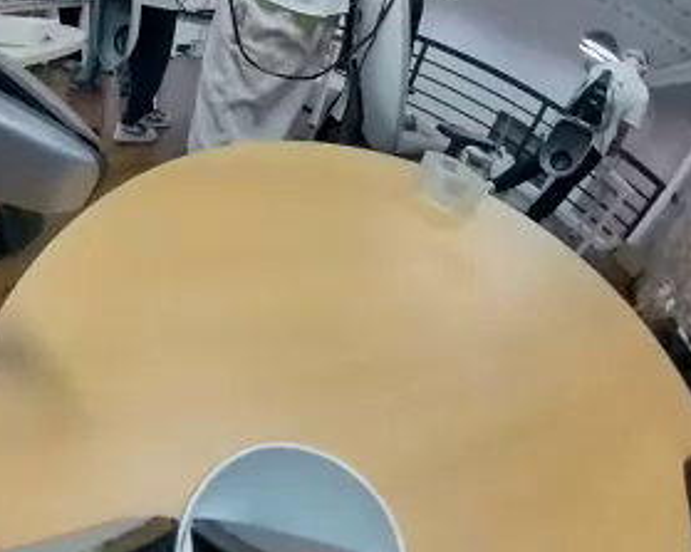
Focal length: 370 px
What's the depth of the surface at x=451, y=191 in this frame? Answer: 61 cm.
How much further from the lens than the surface at x=417, y=436 is the surface at x=419, y=325? Answer: 10 cm.
Which one is more in the foreground, the surface at x=372, y=60 or the surface at x=194, y=283? Answer: The surface at x=194, y=283.
Could you estimate how far the surface at x=127, y=332 is from the camera? Answer: 22 cm.
What distance separates the surface at x=191, y=382 from the camera? Answer: 22 cm.
